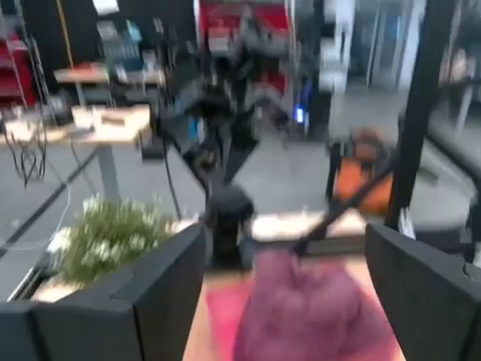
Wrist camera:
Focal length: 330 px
Prompt: In the image, to point at the point at (306, 307), up or down for the end effector?
Response: That's a move down.

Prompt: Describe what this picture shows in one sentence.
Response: A blurry view past two dark gripper fingers shows a crumpled maroon item on a pink surface, a green and white plant to the left, and a black robot arm in a workshop-like room behind.

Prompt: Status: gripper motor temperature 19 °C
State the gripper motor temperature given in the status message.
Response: 19 °C

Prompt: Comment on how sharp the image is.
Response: The whole image is blurry, with few fine details visible.

